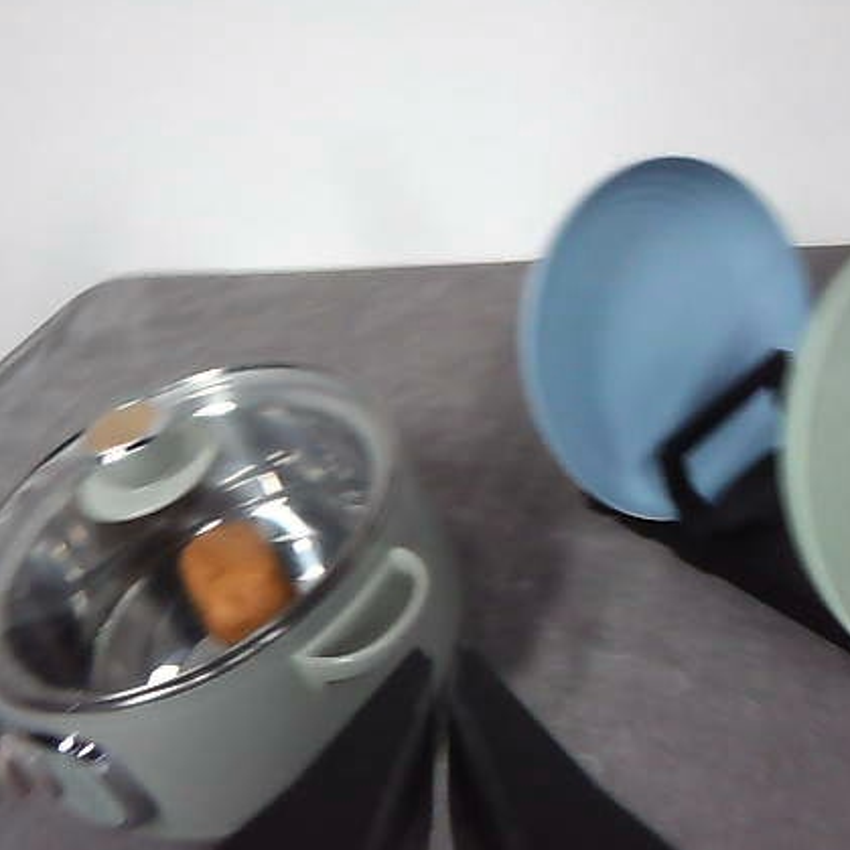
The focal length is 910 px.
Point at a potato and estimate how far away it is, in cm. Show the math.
Location: (232, 575)
Endpoints: (194, 603), (278, 553)
Span in the image = sqrt((278 - 194)**2 + (603 - 553)**2) = 98 px
True span ~ 5.0 cm
Distance = focal length * true span / span in the image = 910 * 5.0 / 98 = 46.4 cm
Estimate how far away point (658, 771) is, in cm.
43.6
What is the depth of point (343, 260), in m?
0.94
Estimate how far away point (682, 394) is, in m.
0.54
